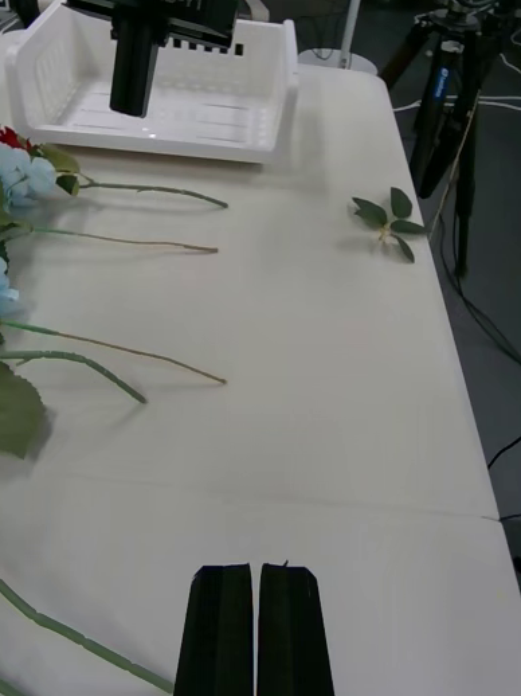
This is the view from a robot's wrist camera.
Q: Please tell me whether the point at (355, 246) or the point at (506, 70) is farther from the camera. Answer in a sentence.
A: Between the point at (355, 246) and the point at (506, 70), the one lying at greater depth is the point at (506, 70).
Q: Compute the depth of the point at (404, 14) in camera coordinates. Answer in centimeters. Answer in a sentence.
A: The picture puts the point at (404, 14) at a depth of 363.8 cm.
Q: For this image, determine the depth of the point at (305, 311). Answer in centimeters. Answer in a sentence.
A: The camera sees the point at (305, 311) at a depth of 55.0 cm.
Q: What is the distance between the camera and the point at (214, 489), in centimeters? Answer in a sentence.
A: From where the picture was taken, the point at (214, 489) is about 41.4 cm away.
